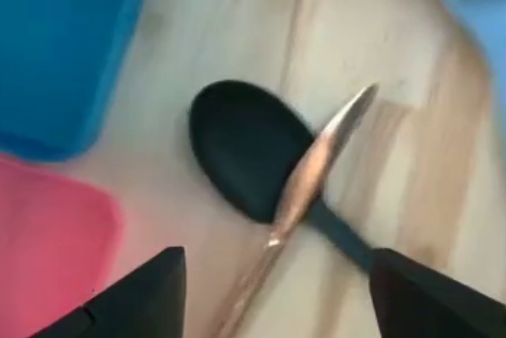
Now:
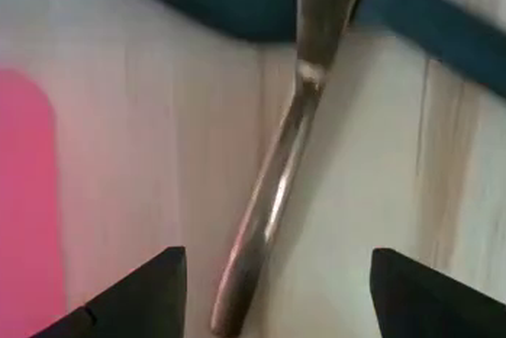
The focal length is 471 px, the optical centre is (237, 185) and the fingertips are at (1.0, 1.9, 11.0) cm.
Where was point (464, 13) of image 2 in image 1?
[350, 229]
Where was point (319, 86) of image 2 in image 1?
[280, 248]
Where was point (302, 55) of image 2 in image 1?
[275, 232]
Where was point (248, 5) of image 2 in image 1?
[256, 201]
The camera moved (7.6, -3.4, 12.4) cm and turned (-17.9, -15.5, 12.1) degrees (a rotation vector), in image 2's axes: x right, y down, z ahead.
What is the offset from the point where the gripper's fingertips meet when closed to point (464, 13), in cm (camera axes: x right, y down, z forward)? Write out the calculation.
In image 1: (350, 229)
Lens distortion: small, but there's too little parallax to triangulate reliably
Depth ≈ 13.7 cm
Right of the camera = (x - centre x) · depth / focal length = (464 - 237) · 13.7 / 471 = 6.6 cm
Down from the camera = (y - centre y) · depth / focal length = (13 - 185) · 13.7 / 471 = -5.0 cm
Offset = (right, down, depth) - fingertips = (6.6, -5.0, 13.7) - (1.0, 1.9, 11.0) = (5.6, -6.9, 2.7) cm
Between the fingers? no
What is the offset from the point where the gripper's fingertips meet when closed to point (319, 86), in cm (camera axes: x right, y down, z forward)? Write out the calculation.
In image 1: (280, 248)
Lens distortion: small
With the camera's turn undone = (280, 248) rotated by (17.9, 15.5, -12.1) degrees = (414, 73)
Shift in x = 414 - 319 = 95 px
Pixels from centre = 414 - 237 = 177 px
Depth = (focal length · move right - pixels from centre · move ahead) / shift = (471 · 7.6 - 177 · 12.4) / 95 = (3579.6 - 2194.8) / 95 = 1384.8 / 95 = 14.6 cm
Right of the camera = (x - centre x) · depth / focal length = (319 - 237) · 14.6 / 471 = 2.5 cm
Down from the camera = (y - centre y) · depth / focal length = (86 - 185) · 14.6 / 471 = -3.1 cm
Offset = (right, down, depth) - fingertips = (2.5, -3.1, 14.6) - (1.0, 1.9, 11.0) = (1.5, -5.0, 3.6) cm
Between the fingers? no
